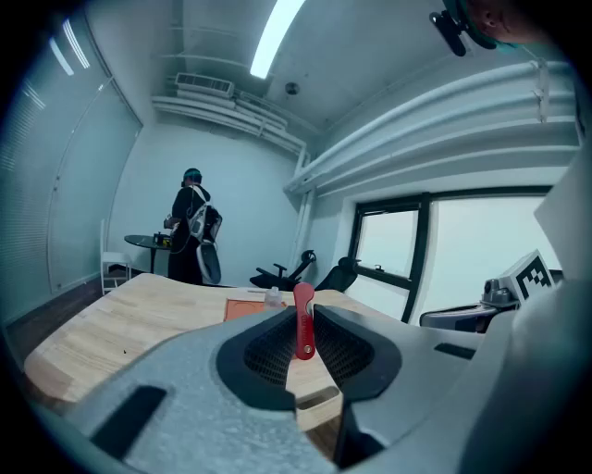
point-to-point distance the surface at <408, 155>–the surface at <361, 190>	2.2 ft
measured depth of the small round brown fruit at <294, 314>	no small round brown fruit visible
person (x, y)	<191, 228>
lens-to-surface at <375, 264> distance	5.0 ft
